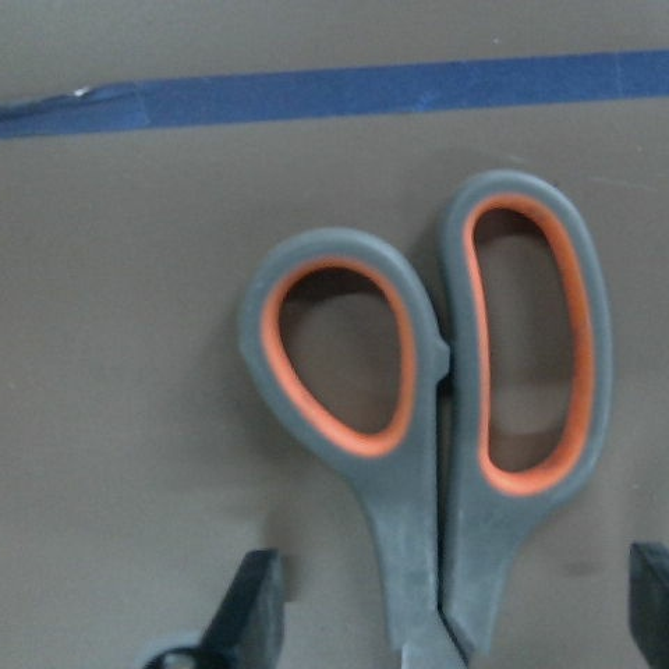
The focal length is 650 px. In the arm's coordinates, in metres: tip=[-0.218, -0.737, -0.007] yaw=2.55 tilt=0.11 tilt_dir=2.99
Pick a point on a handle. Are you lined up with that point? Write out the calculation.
Handle: pixel (495, 505)
Spot straight below the gripper: (452, 569)
Gap right in the picture ≈ 0.008 m
Gap up in the picture ≈ 0.021 m
Picture right, in the arm's axes = (cos(yaw), sin(yaw)) = (cos(2.55), sin(2.55)) = (-0.830, 0.558)
Picture up, in the arm's axes = (-sin(yaw), cos(yaw)) = (-0.558, -0.830)
Move = gap right × picture right + gap up × picture up = 0.008 × (-0.830, 0.558) + 0.021 × (-0.558, -0.830) = (-0.018, -0.013) m
Goal = tip + move = (-0.218, -0.737) + (-0.018, -0.013) = (-0.236, -0.750) m
Distance to move = √((-0.018)² + (-0.013)²) = 0.022 m
Lined up (within 0.02 m)? 0.022 ≥ 0.02, so no
